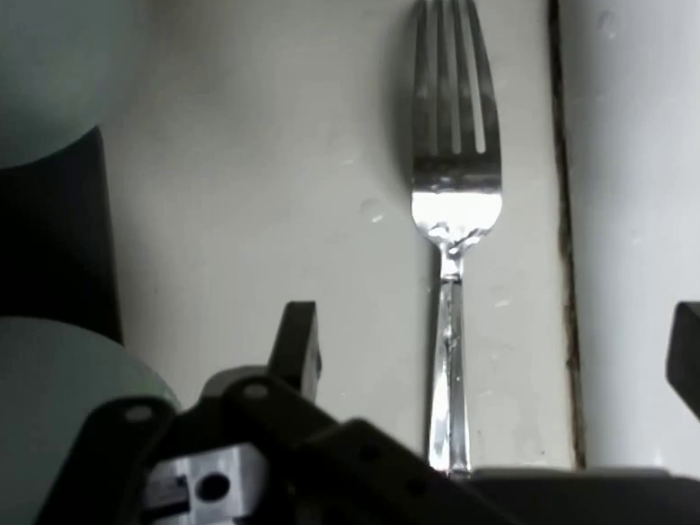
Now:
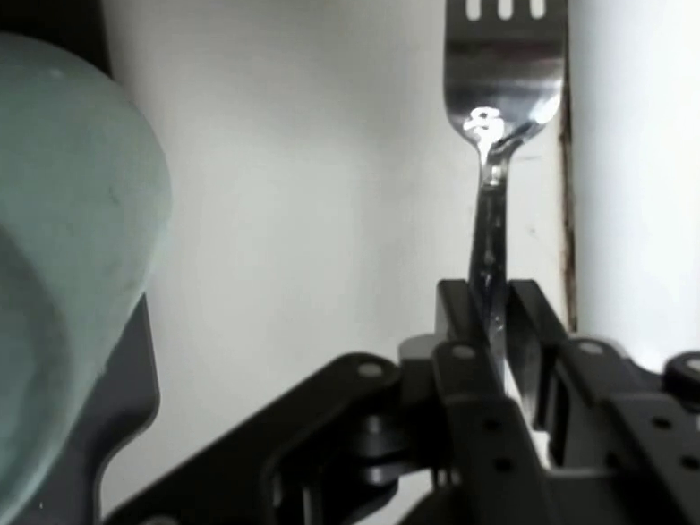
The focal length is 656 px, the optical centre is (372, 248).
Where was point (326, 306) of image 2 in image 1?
out of view
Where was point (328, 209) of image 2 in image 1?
hidden
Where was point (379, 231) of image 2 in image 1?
hidden
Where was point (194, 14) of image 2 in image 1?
[210, 253]
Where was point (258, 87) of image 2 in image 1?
[272, 320]
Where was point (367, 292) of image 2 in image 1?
hidden
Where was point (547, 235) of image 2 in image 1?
[561, 459]
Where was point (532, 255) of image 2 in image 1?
hidden
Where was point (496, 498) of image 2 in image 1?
on the gripper
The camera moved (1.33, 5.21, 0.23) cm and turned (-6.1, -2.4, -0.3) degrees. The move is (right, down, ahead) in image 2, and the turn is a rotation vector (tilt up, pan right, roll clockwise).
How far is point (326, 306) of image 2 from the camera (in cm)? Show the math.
Same point in image 1: out of view, so can't triangulate
Depth ≈ 23.0 cm
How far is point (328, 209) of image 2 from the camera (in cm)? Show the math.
Same point in image 1: hidden, so can't triangulate
Depth ≈ 22.1 cm
